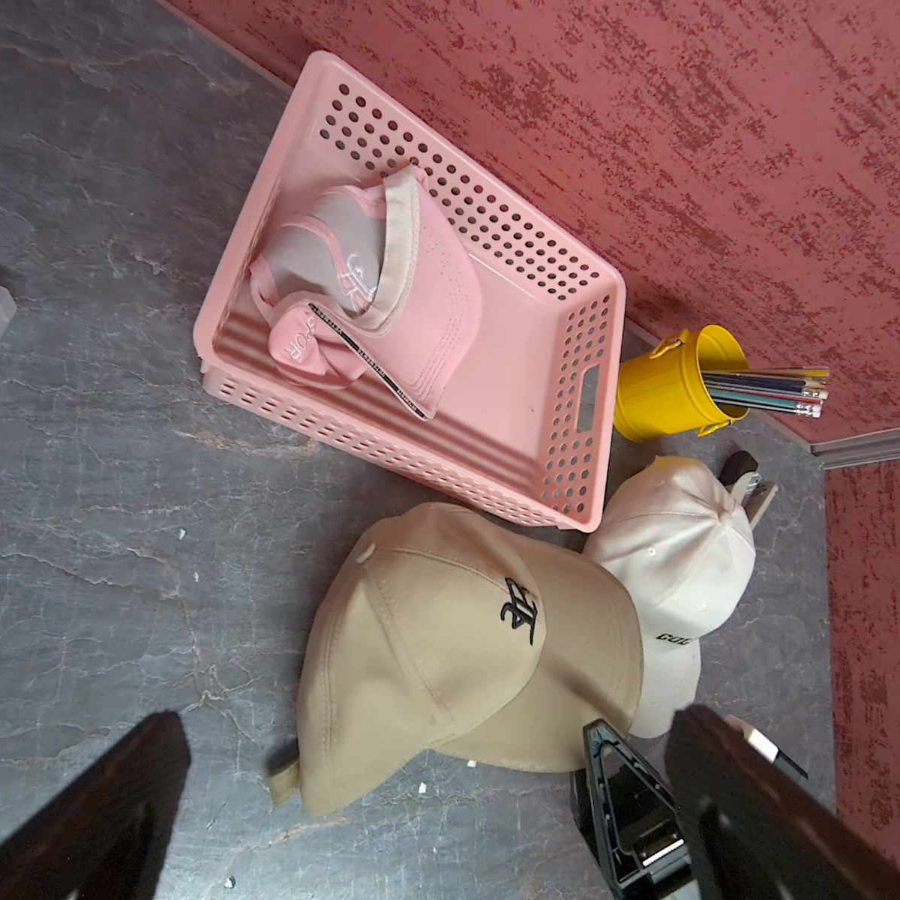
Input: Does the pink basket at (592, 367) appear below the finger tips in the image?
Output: No.
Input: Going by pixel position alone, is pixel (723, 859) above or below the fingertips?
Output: Pixel (723, 859) appears below the fingertips in the picture.
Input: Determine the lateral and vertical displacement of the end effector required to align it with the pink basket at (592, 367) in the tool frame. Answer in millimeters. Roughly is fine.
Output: You'd move 162 millimeters to the right and 71 millimeters down.
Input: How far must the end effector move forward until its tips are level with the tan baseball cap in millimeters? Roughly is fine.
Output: The tan baseball cap is 169 millimeters ahead.
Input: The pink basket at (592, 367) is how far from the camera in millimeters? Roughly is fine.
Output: The depth is 496 millimeters.
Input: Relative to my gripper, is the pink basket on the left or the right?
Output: The answer is right.
